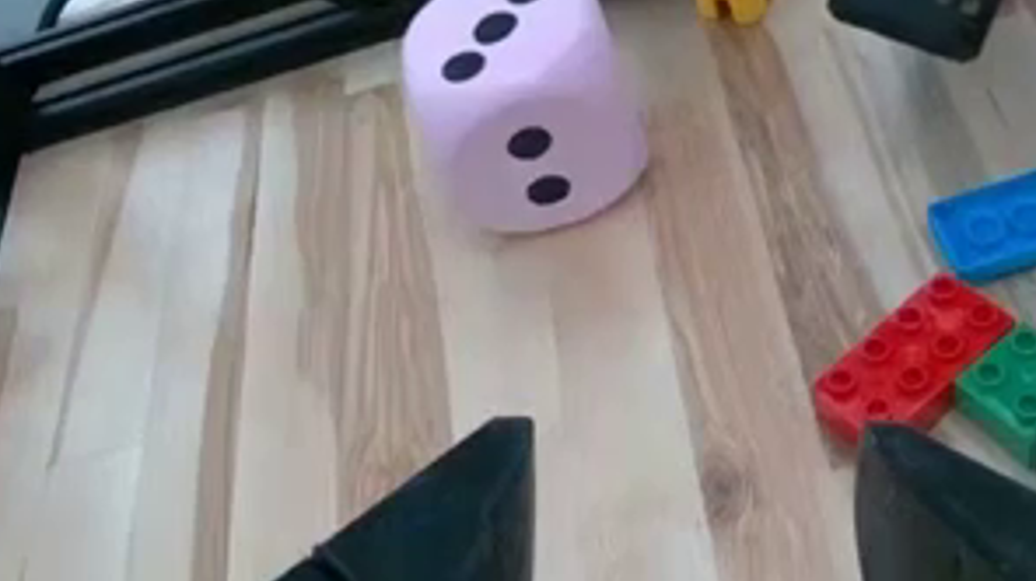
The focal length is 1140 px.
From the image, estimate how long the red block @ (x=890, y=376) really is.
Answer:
0.067 m
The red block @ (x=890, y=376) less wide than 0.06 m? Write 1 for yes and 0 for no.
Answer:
1
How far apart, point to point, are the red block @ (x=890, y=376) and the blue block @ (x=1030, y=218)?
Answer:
0.084 m
